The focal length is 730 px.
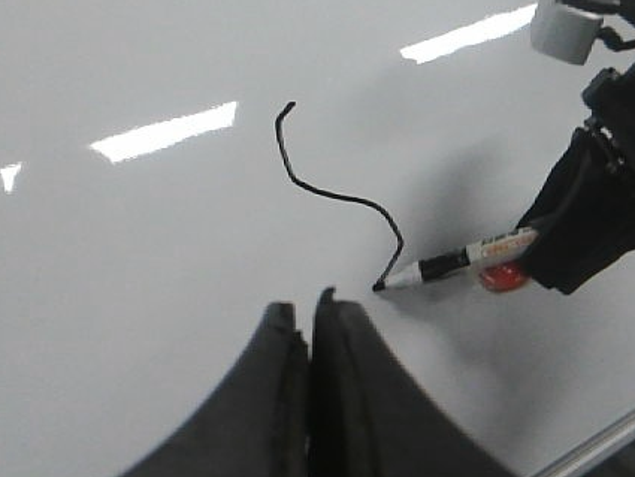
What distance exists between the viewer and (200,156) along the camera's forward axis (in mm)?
384

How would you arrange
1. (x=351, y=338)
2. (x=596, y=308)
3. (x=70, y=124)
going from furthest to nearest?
(x=596, y=308)
(x=70, y=124)
(x=351, y=338)

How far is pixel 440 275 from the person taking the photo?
1.329 ft

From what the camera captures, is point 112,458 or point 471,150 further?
point 471,150

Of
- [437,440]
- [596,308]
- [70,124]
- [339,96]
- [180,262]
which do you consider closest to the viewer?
[437,440]

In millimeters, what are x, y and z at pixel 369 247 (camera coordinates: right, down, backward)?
(30, 5, -425)

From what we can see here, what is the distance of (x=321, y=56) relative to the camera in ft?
1.355

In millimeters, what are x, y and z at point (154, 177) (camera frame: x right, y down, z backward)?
(-83, -31, -374)

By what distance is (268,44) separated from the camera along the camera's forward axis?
399 mm

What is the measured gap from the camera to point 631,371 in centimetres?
50.2

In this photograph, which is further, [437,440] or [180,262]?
[180,262]

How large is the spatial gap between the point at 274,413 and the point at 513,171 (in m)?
0.404

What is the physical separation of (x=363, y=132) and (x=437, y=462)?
1.176ft

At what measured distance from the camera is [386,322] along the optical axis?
0.429 metres

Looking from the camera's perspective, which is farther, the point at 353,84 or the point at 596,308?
the point at 596,308

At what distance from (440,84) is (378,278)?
0.411ft

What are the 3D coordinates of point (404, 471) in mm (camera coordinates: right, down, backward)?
(8, 23, -73)

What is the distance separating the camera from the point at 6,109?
34.3 cm

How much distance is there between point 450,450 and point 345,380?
0.022m

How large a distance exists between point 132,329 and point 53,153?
95 millimetres

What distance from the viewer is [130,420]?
36.9 cm

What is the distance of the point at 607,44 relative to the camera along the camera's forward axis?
325 millimetres

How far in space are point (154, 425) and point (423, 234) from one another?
18.5cm
